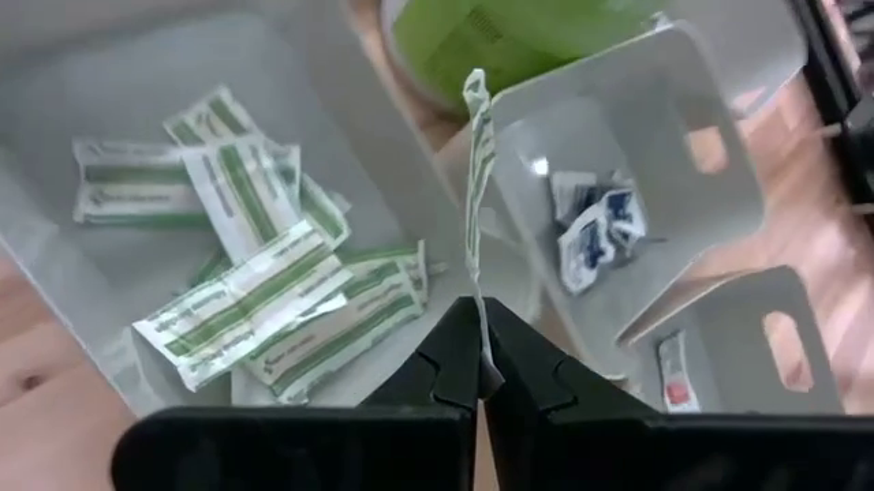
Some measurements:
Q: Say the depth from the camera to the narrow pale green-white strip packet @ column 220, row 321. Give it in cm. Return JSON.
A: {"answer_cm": 17.5}
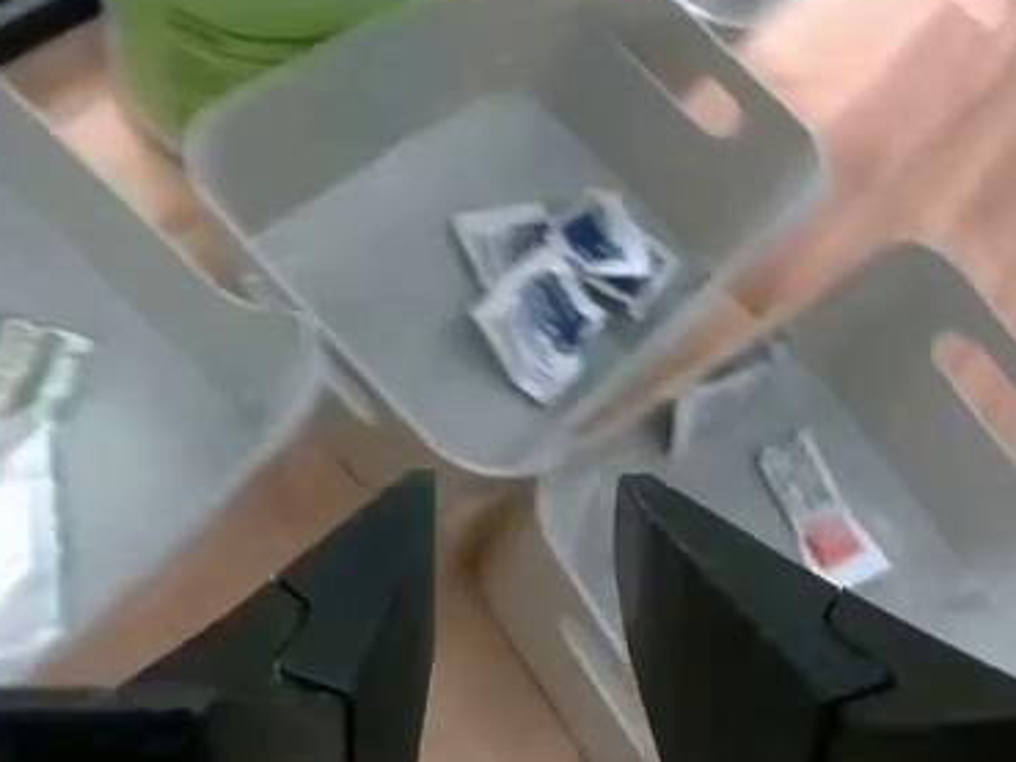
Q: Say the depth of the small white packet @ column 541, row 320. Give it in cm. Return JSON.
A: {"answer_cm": 33.7}
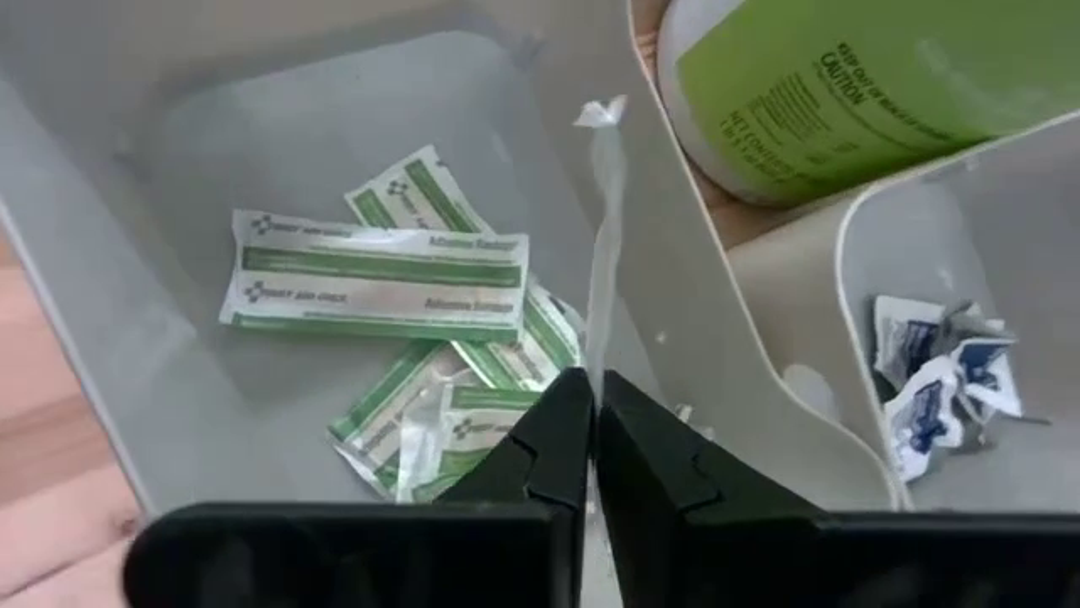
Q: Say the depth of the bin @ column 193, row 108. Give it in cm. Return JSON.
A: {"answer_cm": 15.0}
